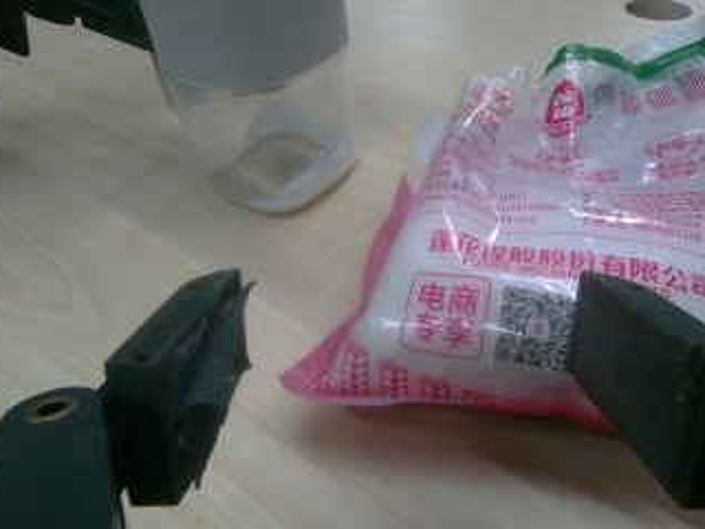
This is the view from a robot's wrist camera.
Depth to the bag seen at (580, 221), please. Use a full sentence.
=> In camera coordinates, the bag seen at (580, 221) has a depth of 15.2 centimetres.
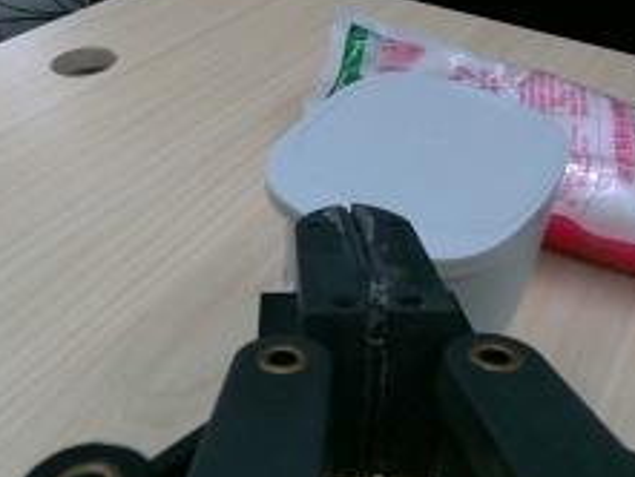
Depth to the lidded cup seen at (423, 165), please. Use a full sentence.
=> In camera coordinates, the lidded cup seen at (423, 165) has a depth of 17.3 centimetres.
